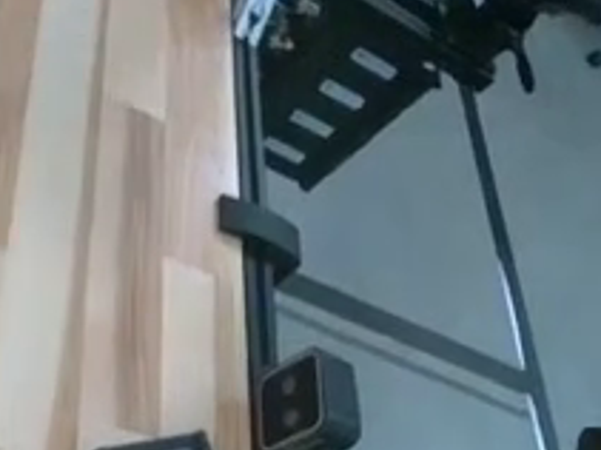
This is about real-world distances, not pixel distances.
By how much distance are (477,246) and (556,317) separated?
31.1 centimetres

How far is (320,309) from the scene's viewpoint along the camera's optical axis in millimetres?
1969

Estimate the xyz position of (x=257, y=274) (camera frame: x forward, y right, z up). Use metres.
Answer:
(0.549, -0.026, -0.030)

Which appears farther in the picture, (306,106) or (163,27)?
(306,106)

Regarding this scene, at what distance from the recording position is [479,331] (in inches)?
91.49

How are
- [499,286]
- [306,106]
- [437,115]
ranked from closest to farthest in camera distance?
1. [306,106]
2. [499,286]
3. [437,115]

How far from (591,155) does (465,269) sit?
119.9 cm

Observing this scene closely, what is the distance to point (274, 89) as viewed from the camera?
0.86m

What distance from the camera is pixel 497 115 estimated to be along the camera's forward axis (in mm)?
3130

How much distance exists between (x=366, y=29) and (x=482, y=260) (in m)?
1.77

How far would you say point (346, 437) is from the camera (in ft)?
1.46

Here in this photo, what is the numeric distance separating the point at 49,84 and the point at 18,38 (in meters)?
0.03

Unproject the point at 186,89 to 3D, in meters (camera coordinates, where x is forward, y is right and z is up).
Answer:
(0.608, -0.076, 0.087)

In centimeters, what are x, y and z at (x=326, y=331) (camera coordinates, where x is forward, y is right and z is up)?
(193.8, 5.0, -22.5)

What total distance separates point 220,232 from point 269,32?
0.837ft

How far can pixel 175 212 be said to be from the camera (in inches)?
20.96

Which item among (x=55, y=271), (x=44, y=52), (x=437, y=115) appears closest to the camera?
(x=55, y=271)

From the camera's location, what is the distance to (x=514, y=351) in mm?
2380

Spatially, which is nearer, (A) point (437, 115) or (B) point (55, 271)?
(B) point (55, 271)

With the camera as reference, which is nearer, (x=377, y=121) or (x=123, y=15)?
(x=123, y=15)

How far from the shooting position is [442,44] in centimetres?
86.3

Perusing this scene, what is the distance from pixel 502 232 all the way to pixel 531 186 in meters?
0.36

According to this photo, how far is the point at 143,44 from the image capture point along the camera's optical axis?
1.983ft
